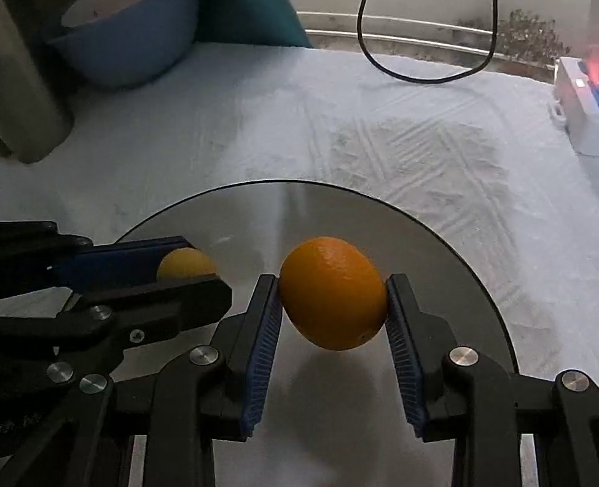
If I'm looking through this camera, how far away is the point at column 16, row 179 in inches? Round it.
around 10 in
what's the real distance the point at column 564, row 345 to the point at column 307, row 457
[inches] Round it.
around 4 in
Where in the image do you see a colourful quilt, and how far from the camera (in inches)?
not in this picture
